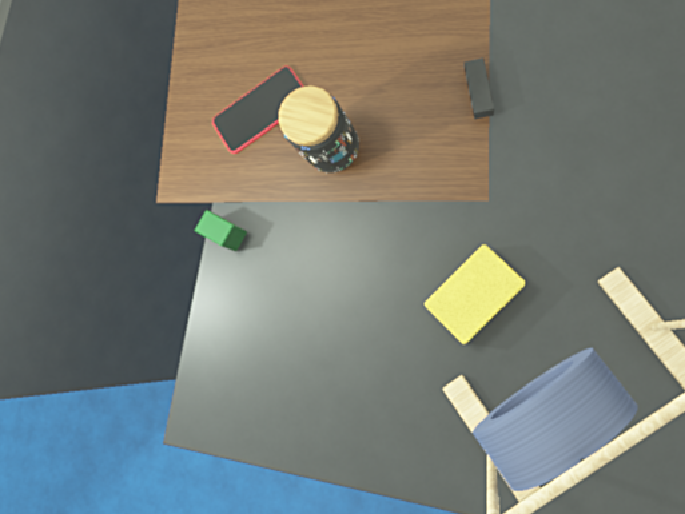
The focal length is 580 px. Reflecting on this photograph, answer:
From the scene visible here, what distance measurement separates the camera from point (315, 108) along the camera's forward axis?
28.41 inches

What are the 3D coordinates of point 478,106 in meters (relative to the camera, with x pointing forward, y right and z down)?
(0.781, 0.185, -0.205)

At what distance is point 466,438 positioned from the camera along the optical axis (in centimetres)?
74.8

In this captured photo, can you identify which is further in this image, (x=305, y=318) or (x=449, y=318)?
(x=305, y=318)

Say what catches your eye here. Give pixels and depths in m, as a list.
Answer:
- jar (318,128): 0.717 m
- block (478,88): 0.785 m

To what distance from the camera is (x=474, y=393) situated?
0.752 m

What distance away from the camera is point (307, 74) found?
875 millimetres

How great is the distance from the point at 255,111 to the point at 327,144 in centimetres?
19.7

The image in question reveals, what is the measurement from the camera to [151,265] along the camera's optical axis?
1365mm

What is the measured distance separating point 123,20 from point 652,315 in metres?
1.066

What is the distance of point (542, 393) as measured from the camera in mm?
392

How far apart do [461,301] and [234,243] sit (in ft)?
1.085

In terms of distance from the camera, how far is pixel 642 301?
2.330 feet

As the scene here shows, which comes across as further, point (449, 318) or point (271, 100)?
point (271, 100)

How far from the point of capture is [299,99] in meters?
0.729

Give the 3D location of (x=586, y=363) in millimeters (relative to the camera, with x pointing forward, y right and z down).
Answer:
(404, 170, 74)

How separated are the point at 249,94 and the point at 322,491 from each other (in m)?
1.168
